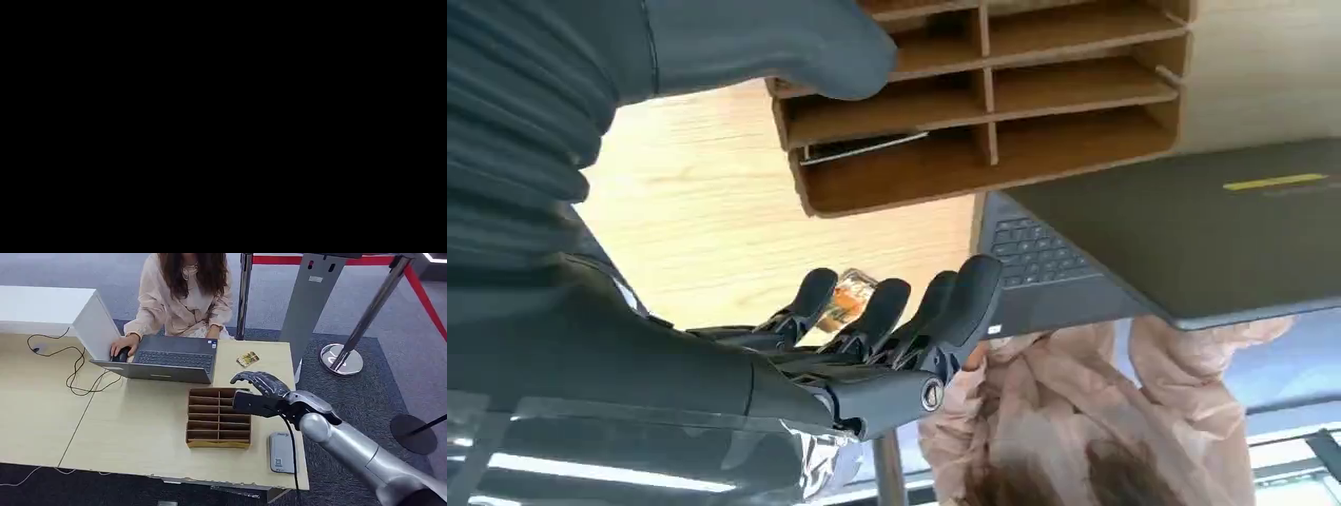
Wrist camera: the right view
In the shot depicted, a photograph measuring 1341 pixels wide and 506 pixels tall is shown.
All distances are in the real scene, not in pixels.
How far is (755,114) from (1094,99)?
9.23 inches

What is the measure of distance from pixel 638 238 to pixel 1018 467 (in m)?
0.595

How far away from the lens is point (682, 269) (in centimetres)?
43.4

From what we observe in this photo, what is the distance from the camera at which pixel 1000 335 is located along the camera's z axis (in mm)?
582

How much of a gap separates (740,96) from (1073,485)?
2.120ft

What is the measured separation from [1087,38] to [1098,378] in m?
0.653

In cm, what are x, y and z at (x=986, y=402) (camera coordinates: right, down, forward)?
(16.2, 26.2, 81.5)

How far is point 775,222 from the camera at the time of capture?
414mm

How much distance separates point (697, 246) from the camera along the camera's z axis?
16.44 inches

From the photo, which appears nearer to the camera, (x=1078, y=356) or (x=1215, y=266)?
(x=1215, y=266)

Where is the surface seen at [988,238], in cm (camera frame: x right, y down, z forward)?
(9.2, -1.9, 45.1)

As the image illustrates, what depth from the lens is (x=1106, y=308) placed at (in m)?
0.582

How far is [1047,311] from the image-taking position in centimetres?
56.3

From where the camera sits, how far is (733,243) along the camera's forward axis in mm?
422

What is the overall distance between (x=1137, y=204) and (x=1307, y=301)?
13.2 centimetres

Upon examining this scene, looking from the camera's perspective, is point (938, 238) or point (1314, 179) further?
point (938, 238)

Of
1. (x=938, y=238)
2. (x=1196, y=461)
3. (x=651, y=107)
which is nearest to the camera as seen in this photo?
(x=651, y=107)

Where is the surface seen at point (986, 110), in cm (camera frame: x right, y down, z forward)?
(4.6, -7.4, 22.8)

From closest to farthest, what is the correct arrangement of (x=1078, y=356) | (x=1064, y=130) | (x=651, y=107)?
(x=1064, y=130), (x=651, y=107), (x=1078, y=356)

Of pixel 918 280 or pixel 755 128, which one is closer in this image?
pixel 755 128

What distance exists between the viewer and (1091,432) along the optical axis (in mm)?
671

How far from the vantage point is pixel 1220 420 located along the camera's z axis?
64.5 cm

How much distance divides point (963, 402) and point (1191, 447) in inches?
12.90
